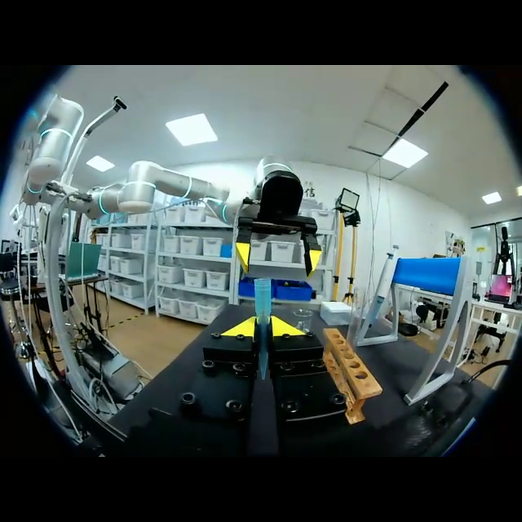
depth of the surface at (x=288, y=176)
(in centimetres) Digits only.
25
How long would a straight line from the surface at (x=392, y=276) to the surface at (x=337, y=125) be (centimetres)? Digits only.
209
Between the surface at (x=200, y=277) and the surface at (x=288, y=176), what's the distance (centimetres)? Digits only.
207
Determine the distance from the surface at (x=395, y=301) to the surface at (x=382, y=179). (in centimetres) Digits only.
313
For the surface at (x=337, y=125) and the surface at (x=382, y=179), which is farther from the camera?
surface at (x=382, y=179)
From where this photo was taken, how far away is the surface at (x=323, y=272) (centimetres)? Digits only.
235
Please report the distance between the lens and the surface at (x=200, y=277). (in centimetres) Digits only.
209
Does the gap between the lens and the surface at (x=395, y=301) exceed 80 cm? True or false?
false
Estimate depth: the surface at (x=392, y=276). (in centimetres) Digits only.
36
